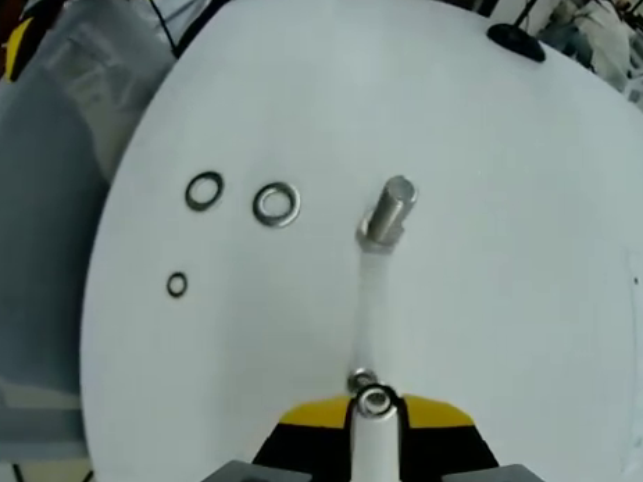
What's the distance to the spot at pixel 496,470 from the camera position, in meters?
0.048 m
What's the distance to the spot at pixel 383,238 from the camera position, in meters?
0.194 m
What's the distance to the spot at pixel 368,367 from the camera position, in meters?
0.182 m
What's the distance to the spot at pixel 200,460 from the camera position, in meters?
0.157 m
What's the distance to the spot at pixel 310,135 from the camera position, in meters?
0.243 m
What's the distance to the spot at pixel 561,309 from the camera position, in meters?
0.193 m
